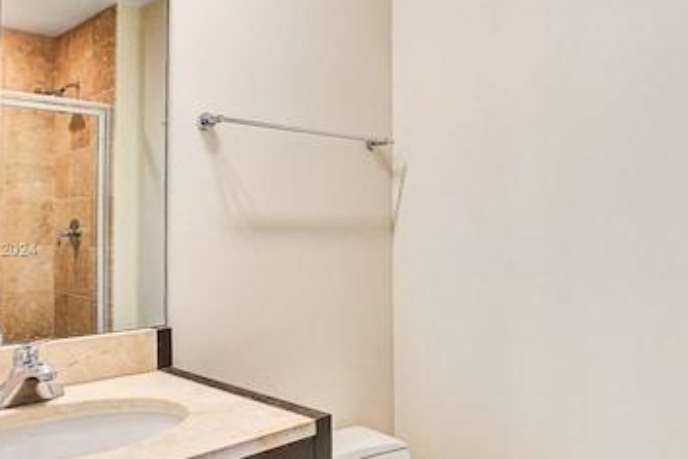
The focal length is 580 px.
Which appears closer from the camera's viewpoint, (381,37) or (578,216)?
(578,216)

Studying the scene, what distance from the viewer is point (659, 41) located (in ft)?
4.56

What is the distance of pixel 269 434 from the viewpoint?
97 cm

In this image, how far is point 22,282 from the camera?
1312mm

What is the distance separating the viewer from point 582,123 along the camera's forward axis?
153 centimetres

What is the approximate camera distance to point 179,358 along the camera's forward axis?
1.52 metres

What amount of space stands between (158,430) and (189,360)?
0.35 meters

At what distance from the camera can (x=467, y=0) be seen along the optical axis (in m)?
1.82

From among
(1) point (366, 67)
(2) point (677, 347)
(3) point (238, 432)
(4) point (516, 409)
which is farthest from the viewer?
(1) point (366, 67)

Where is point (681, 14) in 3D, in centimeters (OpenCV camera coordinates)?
(83, -53, 135)

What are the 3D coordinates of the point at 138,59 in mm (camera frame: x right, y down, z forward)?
(-492, -415, 1508)

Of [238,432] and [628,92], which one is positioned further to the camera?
[628,92]

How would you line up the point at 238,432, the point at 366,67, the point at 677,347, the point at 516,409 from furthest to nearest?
the point at 366,67 > the point at 516,409 > the point at 677,347 > the point at 238,432

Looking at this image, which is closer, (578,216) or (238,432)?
(238,432)

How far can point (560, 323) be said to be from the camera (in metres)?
1.56

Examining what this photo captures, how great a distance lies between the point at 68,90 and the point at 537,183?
3.96 feet

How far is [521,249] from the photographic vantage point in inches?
65.3

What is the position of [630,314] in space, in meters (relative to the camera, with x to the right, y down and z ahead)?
(0.75, 0.22, 1.43)

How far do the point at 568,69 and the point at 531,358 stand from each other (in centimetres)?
83

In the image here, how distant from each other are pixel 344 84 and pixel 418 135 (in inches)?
11.6

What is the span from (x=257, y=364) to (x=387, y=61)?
1.11 metres

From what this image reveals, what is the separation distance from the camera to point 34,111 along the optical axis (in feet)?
4.42

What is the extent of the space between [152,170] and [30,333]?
465 mm
